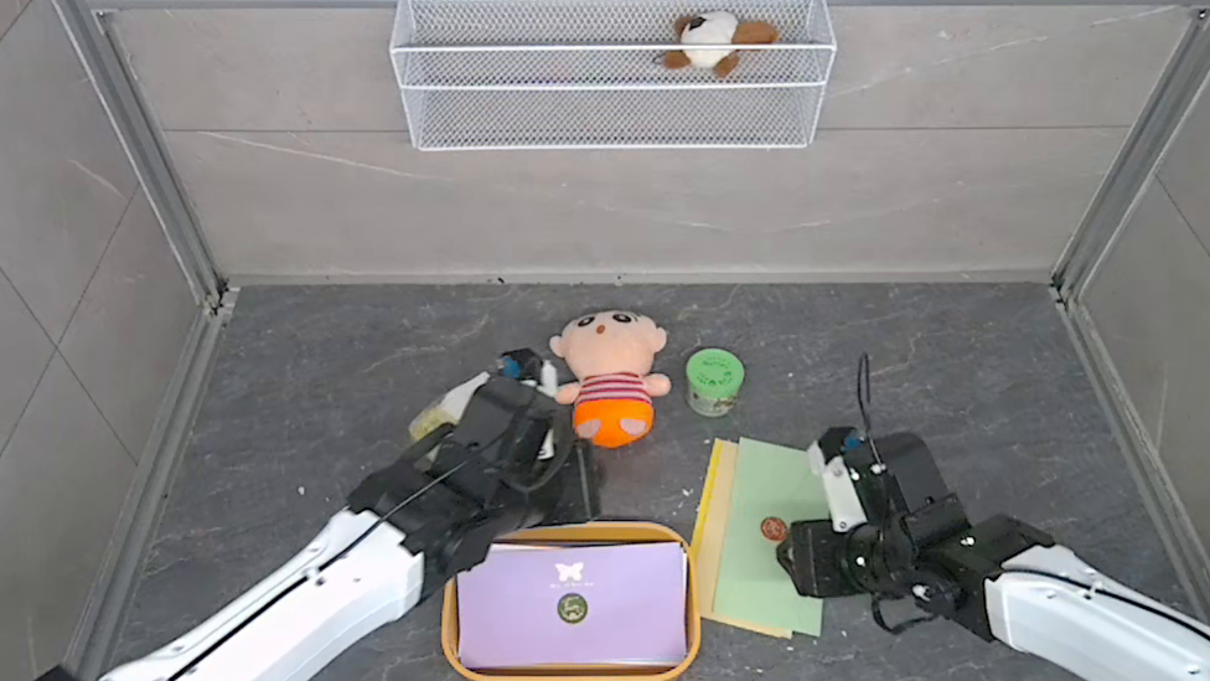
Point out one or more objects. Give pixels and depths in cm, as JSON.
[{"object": "white wire mesh basket", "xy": [675, 65], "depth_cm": 90.0}, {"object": "small brown white plush dog", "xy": [713, 41], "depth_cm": 88.3}]
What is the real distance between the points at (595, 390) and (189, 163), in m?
0.58
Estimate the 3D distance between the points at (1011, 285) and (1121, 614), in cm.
78.7
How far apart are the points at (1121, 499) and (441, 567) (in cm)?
82.7
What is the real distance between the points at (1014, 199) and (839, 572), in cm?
63.3
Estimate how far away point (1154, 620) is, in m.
0.53
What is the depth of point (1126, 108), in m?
1.06
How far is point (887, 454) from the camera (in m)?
0.69
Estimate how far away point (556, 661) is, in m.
0.89
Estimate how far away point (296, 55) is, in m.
1.01
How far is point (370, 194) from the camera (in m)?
1.16
